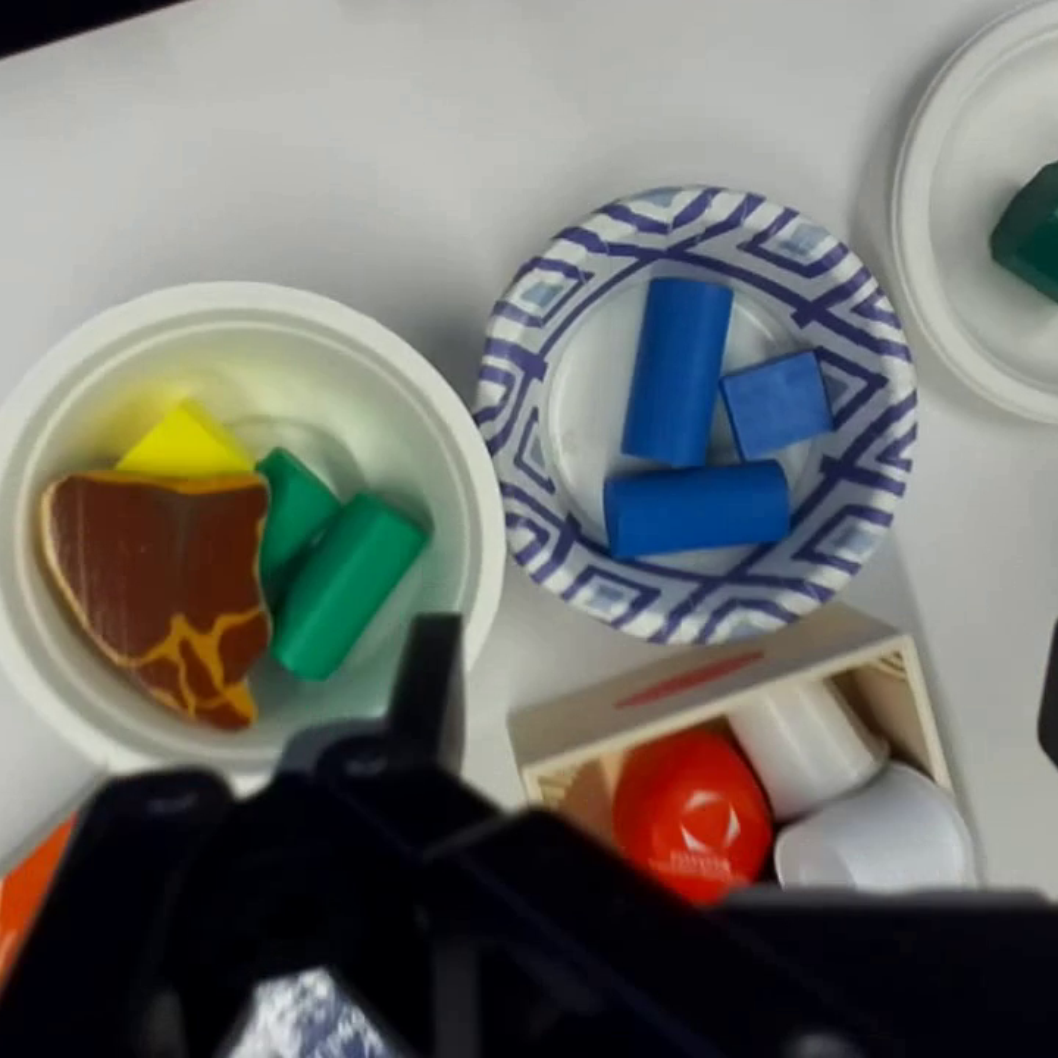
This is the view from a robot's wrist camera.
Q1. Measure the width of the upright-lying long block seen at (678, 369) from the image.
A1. 3.0 cm

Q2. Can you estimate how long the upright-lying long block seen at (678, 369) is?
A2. 6.3 cm

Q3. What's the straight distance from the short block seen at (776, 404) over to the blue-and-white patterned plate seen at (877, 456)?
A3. 4.0 cm

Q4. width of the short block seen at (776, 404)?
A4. 3.6 cm

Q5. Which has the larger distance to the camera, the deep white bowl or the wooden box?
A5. the wooden box

